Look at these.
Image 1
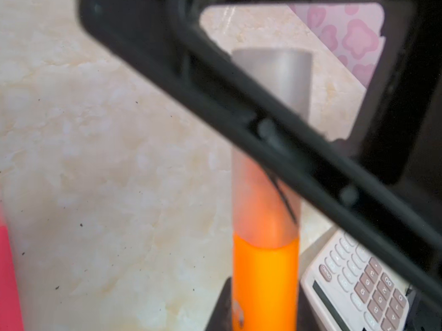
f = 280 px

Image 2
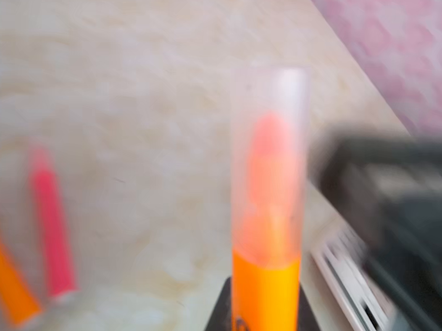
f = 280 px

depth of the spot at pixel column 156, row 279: 27.4 centimeters
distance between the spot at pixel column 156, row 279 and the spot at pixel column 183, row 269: 2.5 centimeters
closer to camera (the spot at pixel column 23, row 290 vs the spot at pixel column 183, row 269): the spot at pixel column 23, row 290
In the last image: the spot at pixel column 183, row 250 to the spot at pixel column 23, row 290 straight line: 11.9 centimeters
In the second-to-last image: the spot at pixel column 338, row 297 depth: 30.6 centimeters
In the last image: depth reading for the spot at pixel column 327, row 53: 57.8 centimeters
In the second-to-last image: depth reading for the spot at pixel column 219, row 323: 7.9 centimeters
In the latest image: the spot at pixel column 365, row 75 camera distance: 61.7 centimeters
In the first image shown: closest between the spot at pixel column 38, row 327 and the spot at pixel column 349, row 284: the spot at pixel column 38, row 327
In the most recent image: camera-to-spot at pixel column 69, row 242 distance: 25.9 centimeters
